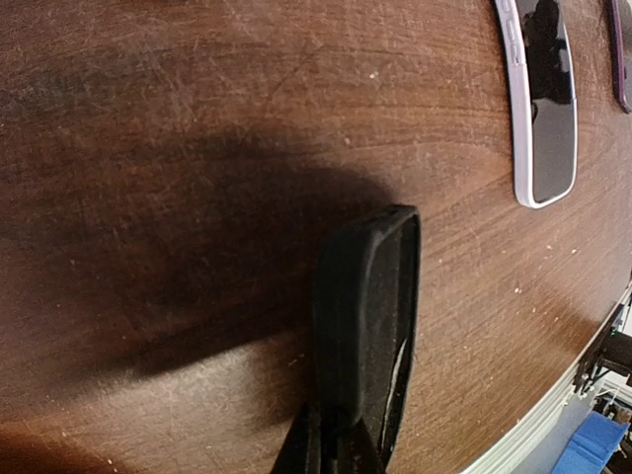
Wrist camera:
Query: In terms of distance to the camera, which is greater: the surface at (x=561, y=143) or the surface at (x=249, y=443)?
Result: the surface at (x=561, y=143)
Query: Estimate depth: the surface at (x=212, y=61). No need to be exact.
Result: 87 mm
Query: How far from the surface at (x=561, y=143) is the surface at (x=173, y=202)? No need to be exact.
Result: 217 mm
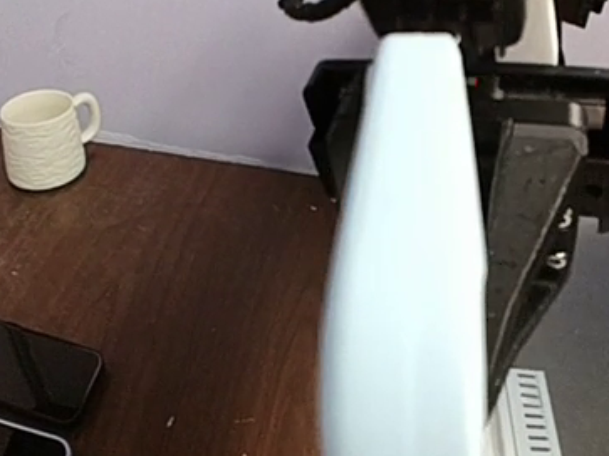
Query: In terms of distance to the camera, which is greater: the surface at (x=223, y=158) or the surface at (x=150, y=248)?
Result: the surface at (x=223, y=158)
Query: Estimate depth: the surface at (x=274, y=441). No need to be exact.
Result: 411 mm
Query: How far from the surface at (x=284, y=109) is the surface at (x=223, y=158)? No need to be exact.
Result: 108 mm
